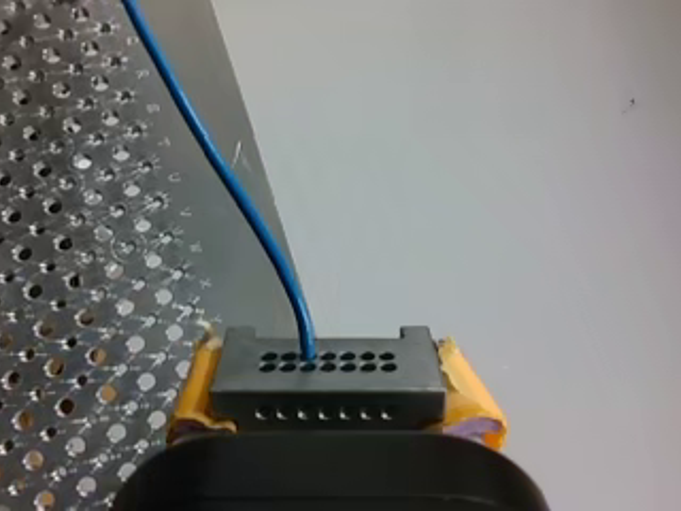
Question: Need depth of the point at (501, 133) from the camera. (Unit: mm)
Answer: About 416 mm.

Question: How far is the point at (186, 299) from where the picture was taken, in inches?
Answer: About 13.2 in.

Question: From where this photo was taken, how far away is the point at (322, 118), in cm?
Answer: About 38.4 cm.

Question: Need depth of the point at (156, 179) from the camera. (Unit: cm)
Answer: About 34.2 cm.

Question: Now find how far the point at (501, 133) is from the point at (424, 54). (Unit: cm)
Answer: About 7.0 cm.

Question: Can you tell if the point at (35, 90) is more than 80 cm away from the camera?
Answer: No.

